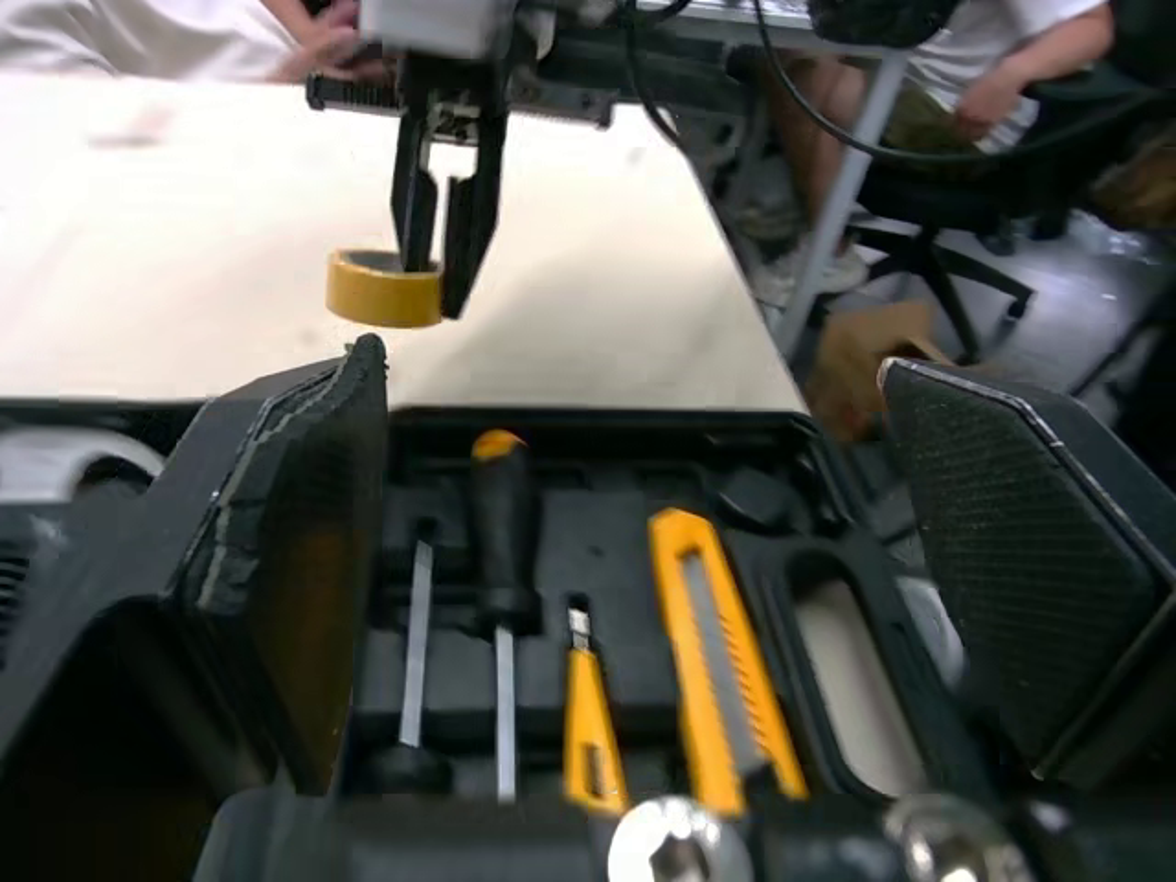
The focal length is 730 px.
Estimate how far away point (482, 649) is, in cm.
23.3
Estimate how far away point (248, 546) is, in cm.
5.7
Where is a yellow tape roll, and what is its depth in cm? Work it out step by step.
Position in the image: (361, 302)
Edges: (327, 289), (440, 289)
Size in pixels = 440 − 327 = 113 px
Real size ≈ 4.0 cm
Distance = focal length × real size ÷ size in pixels = 730 × 4.0 ÷ 113 = 25.8 cm
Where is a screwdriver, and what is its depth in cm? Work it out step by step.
Position in the image: (504, 497)
Edges: (480, 616), (539, 615)
Size in pixels = √((539 − 480)² + (616 − 615)²) = 59 px
Real size ≈ 2.0 cm
Distance = focal length × real size ÷ size in pixels = 730 × 2.0 ÷ 59 = 24.7 cm
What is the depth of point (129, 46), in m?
0.797
